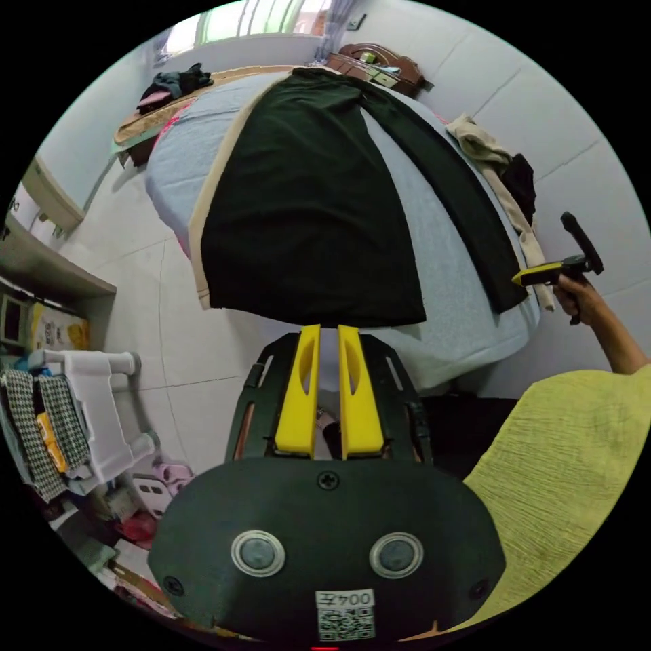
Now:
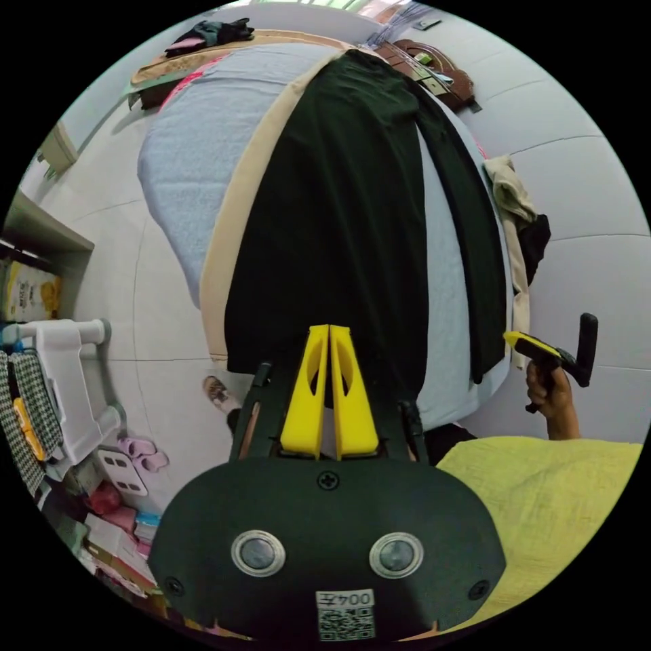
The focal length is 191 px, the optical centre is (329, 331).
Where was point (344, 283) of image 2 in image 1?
[320, 221]
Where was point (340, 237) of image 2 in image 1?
[311, 193]
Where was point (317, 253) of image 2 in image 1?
[293, 204]
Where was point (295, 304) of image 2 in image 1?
[278, 239]
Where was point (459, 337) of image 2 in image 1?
[464, 274]
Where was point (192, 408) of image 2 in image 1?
[224, 428]
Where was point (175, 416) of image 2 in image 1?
[208, 437]
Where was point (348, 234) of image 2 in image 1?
[318, 190]
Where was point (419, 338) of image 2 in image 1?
[411, 264]
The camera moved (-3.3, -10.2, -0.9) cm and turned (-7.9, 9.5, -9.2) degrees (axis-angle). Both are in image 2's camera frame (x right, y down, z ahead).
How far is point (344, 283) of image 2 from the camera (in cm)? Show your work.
In image 1: (320, 221)
Lens distortion: too large to triangulate
Depth by eye ≈ 17.7 cm
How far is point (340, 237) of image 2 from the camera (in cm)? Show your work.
In image 1: (311, 193)
Lens distortion: too large to triangulate
Depth by eye ≈ 17.2 cm
